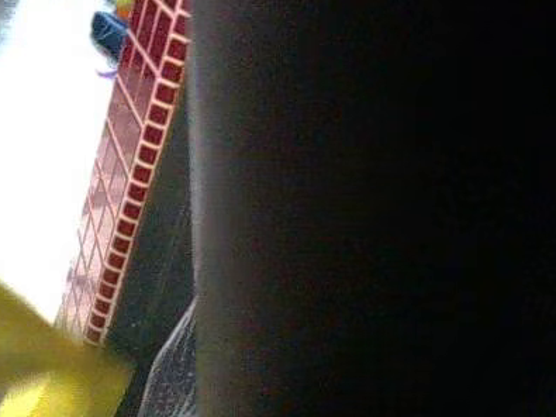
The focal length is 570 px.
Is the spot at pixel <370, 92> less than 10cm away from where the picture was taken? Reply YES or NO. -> YES.
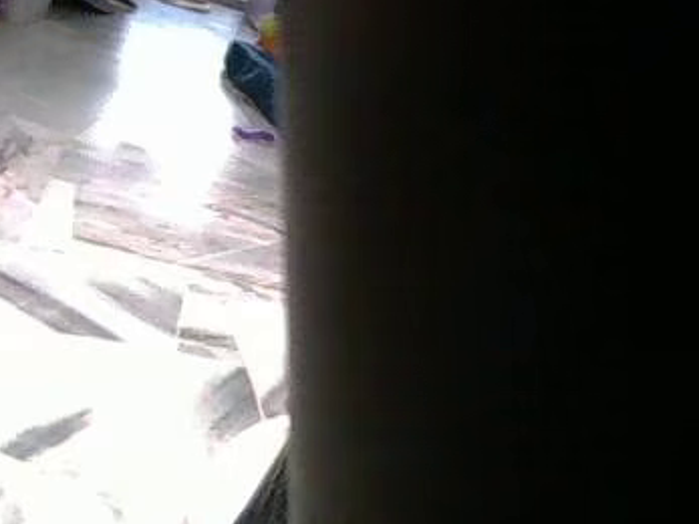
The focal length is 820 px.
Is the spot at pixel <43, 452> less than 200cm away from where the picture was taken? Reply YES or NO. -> YES.
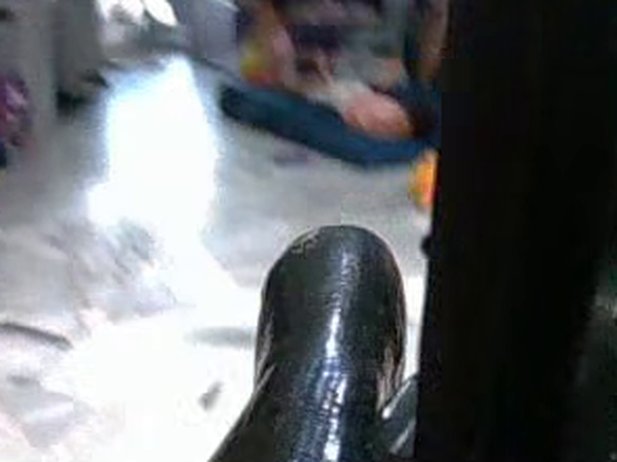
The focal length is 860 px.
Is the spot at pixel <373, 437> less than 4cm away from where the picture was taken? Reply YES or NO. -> NO.
